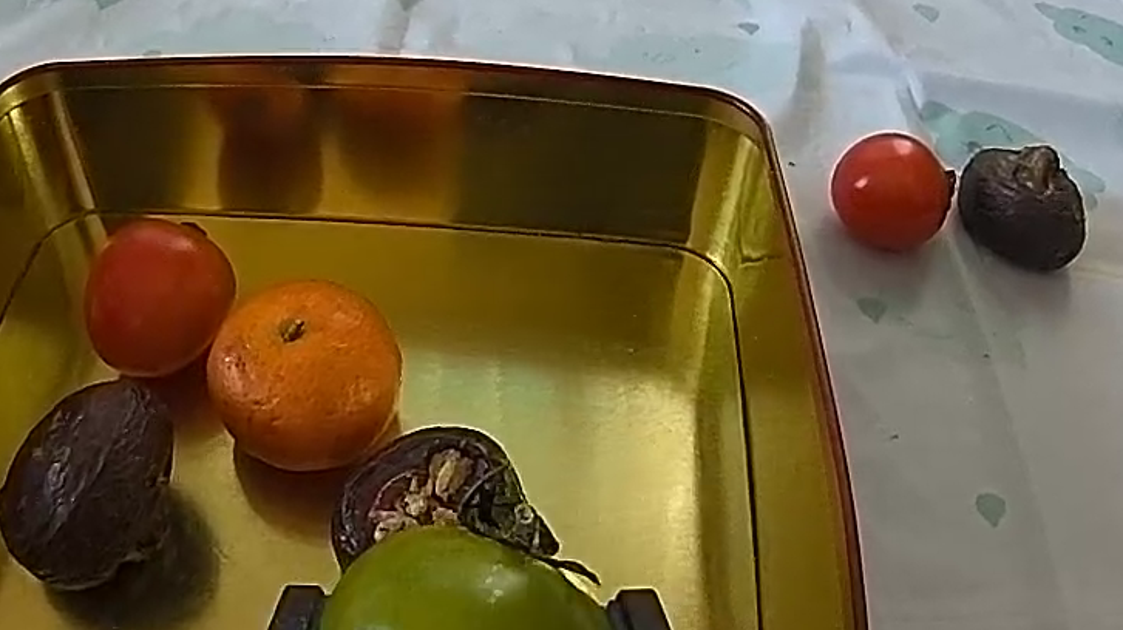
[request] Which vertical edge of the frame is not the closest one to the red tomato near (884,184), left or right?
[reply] Left
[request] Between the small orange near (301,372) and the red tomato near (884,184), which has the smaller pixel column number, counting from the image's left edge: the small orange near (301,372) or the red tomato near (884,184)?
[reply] The small orange
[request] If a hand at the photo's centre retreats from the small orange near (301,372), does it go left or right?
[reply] Right
